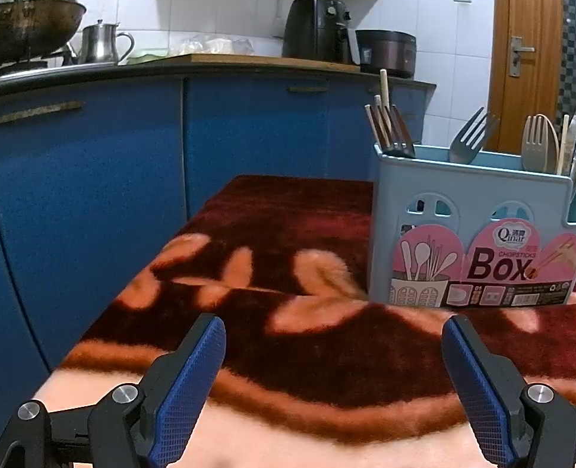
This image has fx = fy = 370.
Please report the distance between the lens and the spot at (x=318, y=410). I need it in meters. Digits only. 0.172
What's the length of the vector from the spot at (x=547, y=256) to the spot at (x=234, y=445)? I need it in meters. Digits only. 0.249
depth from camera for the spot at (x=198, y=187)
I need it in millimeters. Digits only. 733
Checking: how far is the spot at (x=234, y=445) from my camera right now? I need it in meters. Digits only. 0.152
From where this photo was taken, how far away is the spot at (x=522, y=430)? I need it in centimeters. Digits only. 5.9
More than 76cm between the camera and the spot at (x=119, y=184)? no
